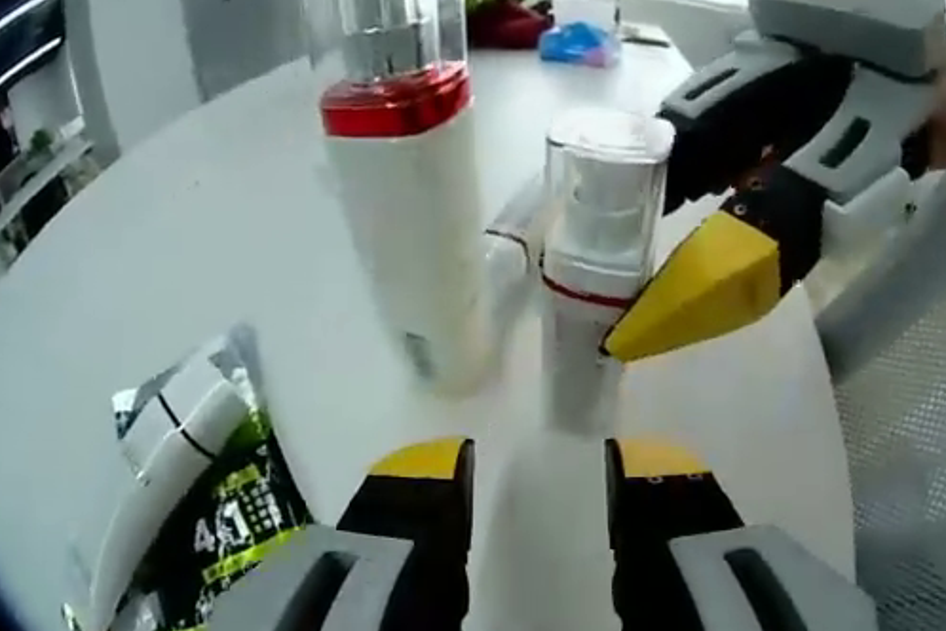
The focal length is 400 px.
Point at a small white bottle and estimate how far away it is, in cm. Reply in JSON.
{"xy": [608, 156], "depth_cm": 8.5}
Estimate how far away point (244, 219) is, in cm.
28.5
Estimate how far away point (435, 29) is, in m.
0.09
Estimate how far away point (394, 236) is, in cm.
11.4
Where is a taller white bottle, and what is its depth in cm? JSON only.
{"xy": [384, 10], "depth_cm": 7.9}
